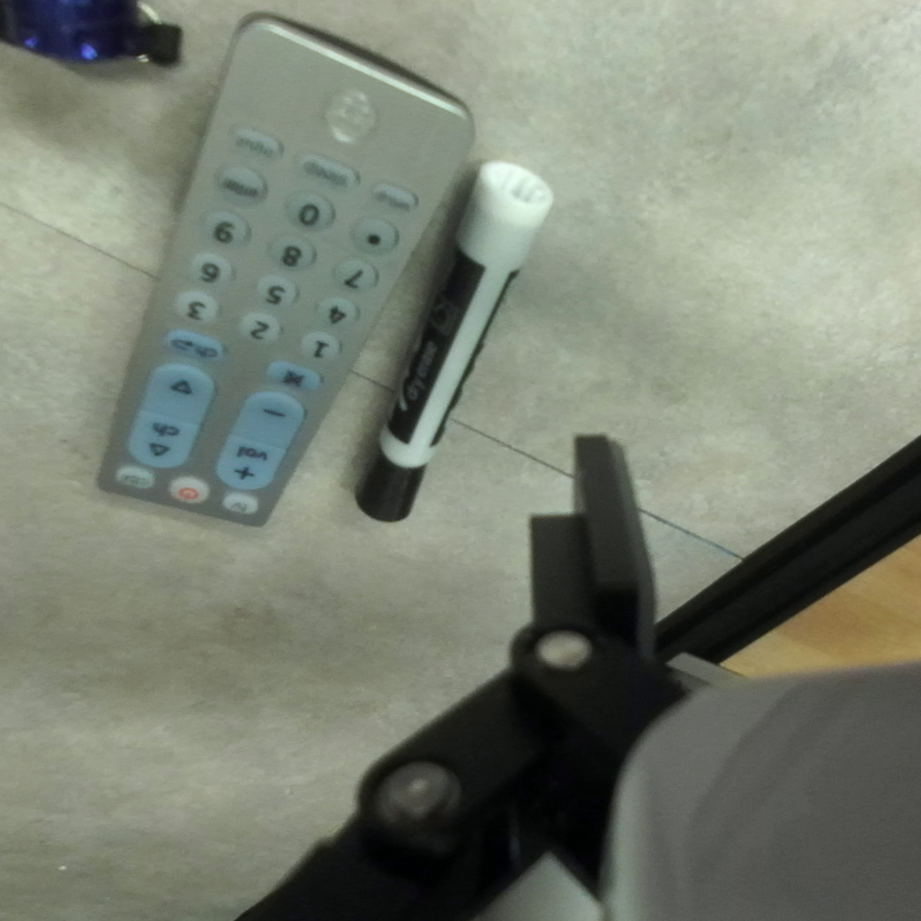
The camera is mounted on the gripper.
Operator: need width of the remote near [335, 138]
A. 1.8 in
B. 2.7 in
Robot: A
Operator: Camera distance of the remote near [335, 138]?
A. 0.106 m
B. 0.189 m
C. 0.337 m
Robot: B
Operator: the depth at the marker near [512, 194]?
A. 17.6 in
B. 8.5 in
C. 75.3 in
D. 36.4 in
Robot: B
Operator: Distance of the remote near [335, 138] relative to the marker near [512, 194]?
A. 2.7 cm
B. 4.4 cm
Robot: B
